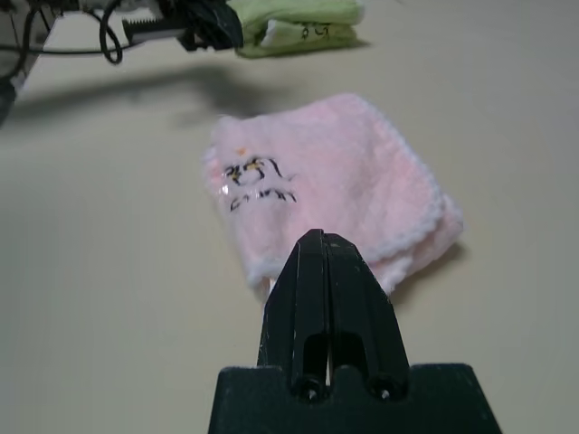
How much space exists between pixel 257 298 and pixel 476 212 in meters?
0.17

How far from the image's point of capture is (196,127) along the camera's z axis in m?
0.32

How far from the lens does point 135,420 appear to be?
145 millimetres

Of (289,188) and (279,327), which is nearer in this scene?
(279,327)

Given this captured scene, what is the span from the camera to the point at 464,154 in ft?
1.00

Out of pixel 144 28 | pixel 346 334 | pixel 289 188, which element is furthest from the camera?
pixel 144 28

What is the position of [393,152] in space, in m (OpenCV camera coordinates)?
(0.072, -0.044, 0.238)

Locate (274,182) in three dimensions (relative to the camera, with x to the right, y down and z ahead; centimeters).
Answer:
(-0.7, -2.1, 21.1)

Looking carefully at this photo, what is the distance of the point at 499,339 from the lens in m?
0.18

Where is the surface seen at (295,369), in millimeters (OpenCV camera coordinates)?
(2, 29, 68)

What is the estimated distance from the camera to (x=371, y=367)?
0.223 ft

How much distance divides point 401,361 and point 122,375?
137 mm

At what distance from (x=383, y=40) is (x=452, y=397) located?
0.56 m

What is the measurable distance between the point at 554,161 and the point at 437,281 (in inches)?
7.62

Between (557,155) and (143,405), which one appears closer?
(143,405)

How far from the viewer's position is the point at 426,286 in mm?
200

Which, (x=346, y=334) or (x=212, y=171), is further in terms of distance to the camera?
(x=212, y=171)

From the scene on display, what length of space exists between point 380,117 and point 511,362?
0.17 meters

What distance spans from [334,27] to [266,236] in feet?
1.24

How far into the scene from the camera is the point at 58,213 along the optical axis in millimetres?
231

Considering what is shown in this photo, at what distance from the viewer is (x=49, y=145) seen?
29.0 cm

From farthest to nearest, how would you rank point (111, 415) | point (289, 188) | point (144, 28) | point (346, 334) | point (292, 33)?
point (292, 33) > point (144, 28) > point (289, 188) > point (111, 415) > point (346, 334)

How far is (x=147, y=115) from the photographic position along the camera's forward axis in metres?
0.33
